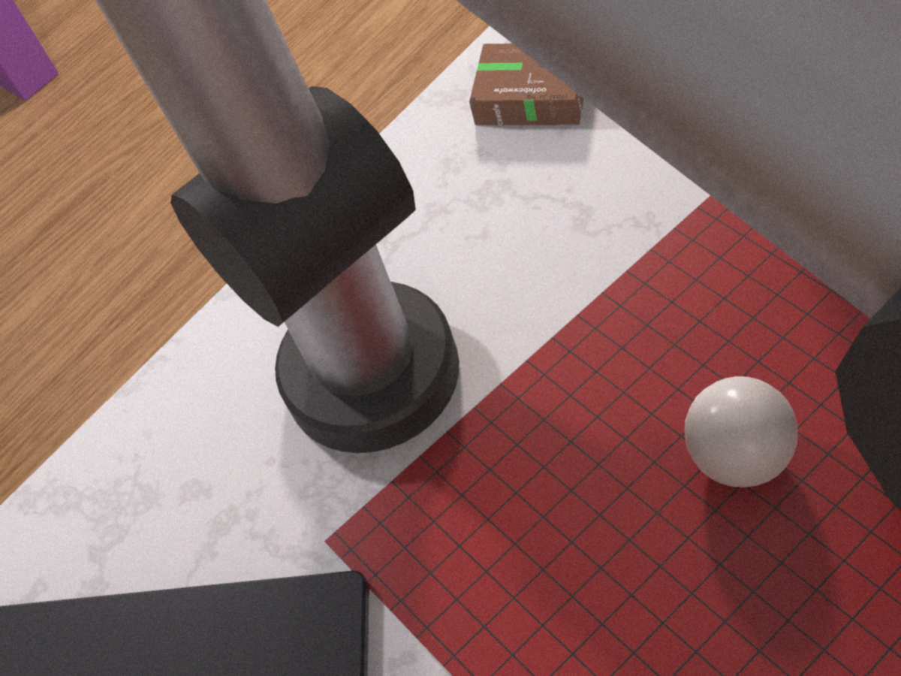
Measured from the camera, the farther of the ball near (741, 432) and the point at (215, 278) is the point at (215, 278).
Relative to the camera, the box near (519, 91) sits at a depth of 0.94m.
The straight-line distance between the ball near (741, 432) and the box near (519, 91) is 0.37m.
